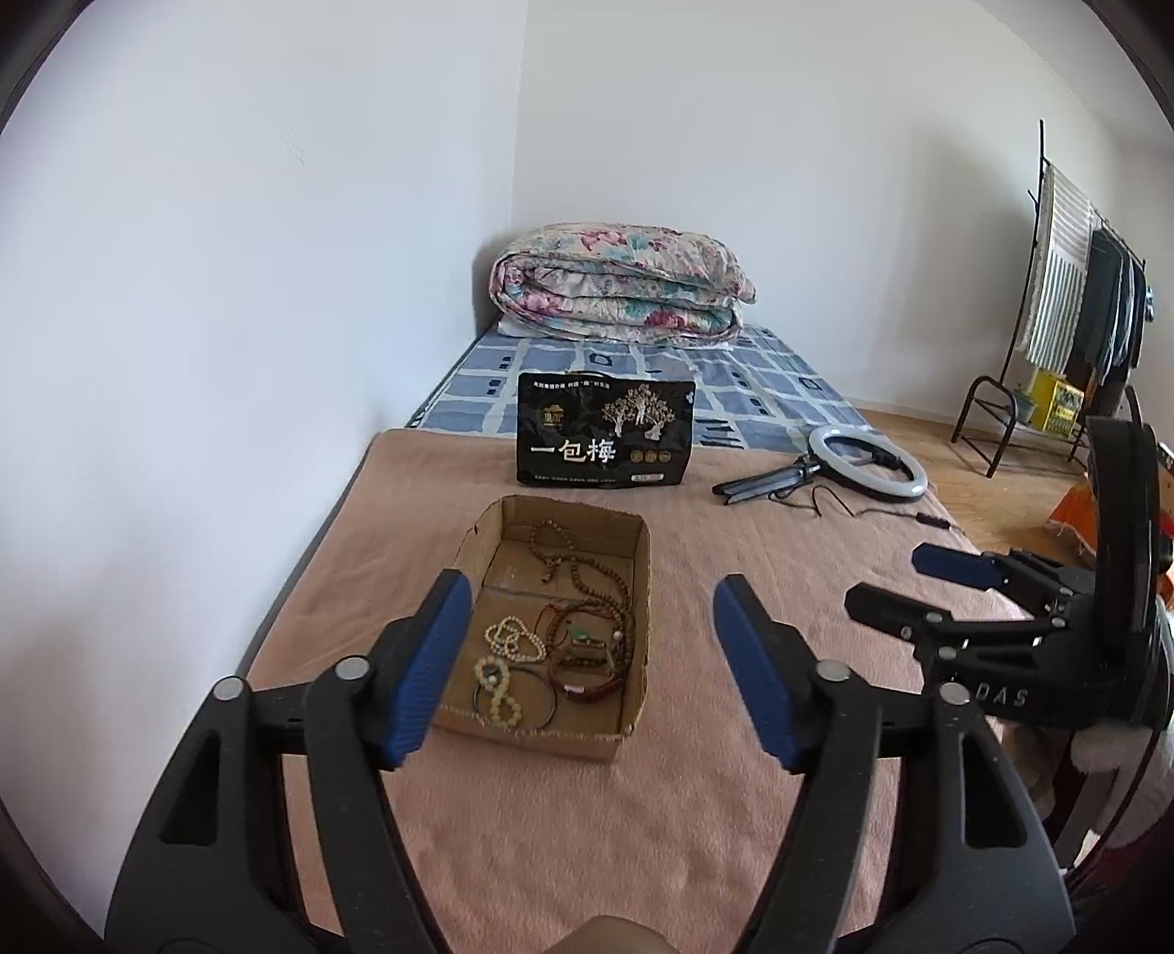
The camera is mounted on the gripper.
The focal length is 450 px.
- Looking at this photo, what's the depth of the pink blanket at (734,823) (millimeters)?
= 251
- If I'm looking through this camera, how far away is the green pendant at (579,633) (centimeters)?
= 40.4
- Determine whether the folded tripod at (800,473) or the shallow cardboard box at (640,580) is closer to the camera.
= shallow cardboard box
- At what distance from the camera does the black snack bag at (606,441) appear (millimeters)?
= 592
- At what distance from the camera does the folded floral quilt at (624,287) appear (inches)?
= 45.9
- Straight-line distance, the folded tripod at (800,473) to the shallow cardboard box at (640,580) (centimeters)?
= 37.3
